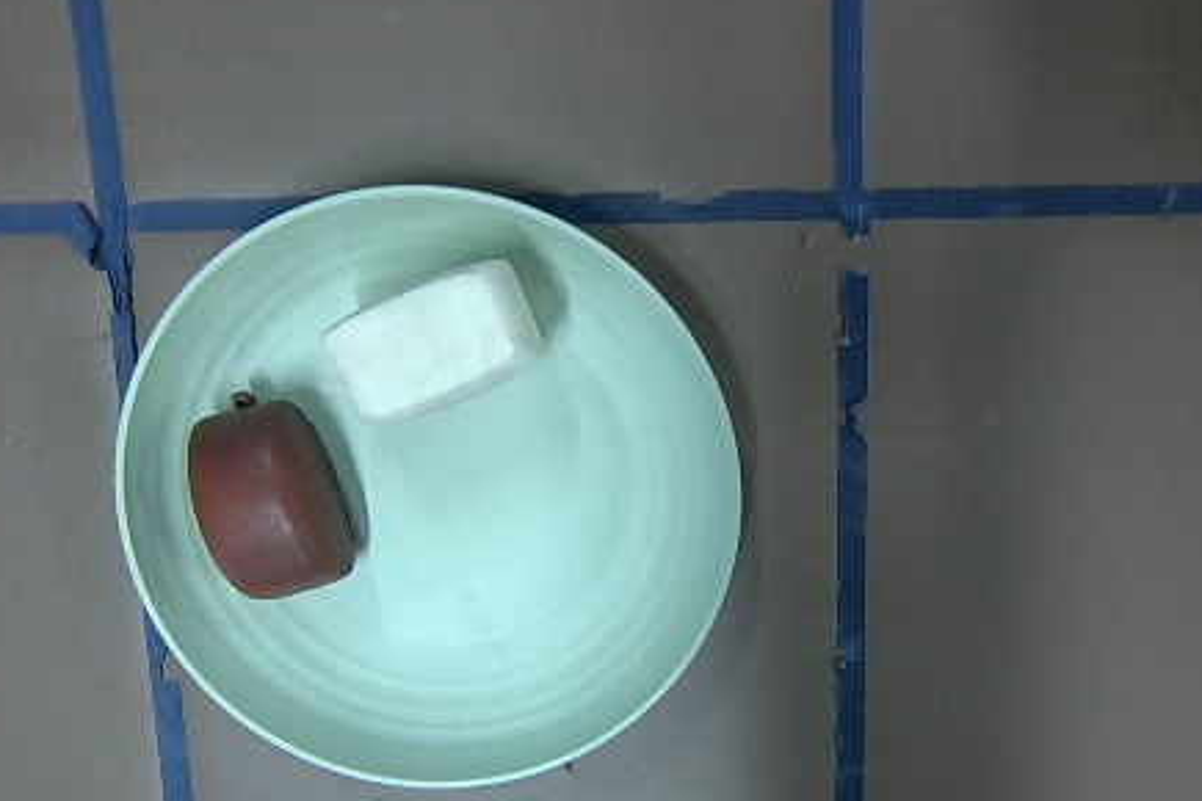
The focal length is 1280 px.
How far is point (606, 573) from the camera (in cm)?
44.5
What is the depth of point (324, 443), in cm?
43.1
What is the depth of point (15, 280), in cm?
42.1
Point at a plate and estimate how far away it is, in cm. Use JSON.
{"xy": [542, 520], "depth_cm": 44.2}
